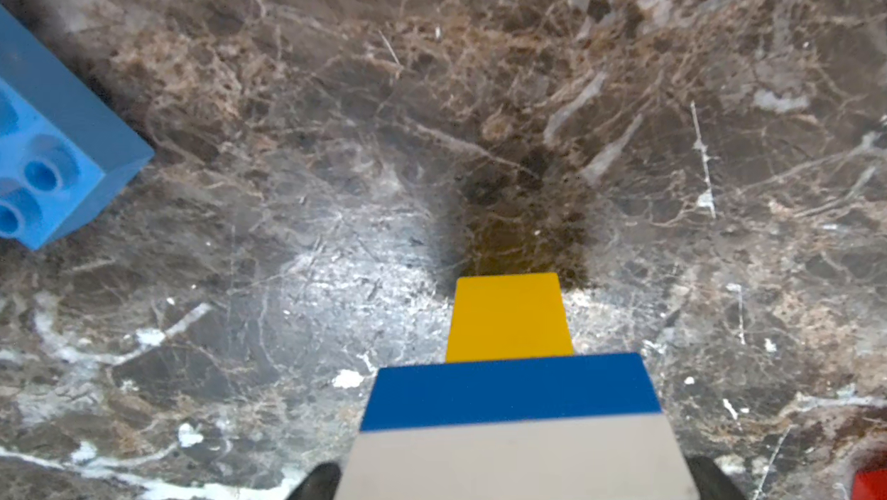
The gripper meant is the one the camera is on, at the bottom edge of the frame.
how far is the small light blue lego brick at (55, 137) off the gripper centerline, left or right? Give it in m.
0.111 m left
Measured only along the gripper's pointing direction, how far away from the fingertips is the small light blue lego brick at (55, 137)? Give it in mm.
46 mm
